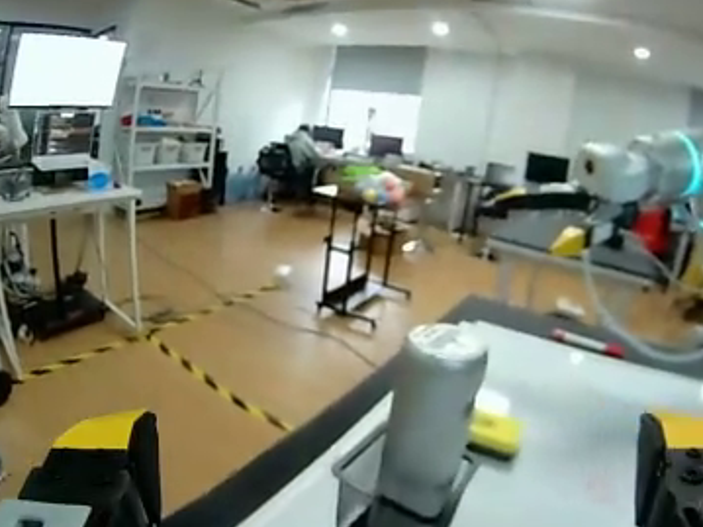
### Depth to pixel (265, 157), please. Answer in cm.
510.1

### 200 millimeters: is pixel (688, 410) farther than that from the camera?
Yes

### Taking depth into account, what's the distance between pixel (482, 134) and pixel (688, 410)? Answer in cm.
461.6

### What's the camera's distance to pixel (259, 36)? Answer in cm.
477.5

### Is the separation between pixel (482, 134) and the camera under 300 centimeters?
No

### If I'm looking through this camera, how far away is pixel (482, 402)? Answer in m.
0.487

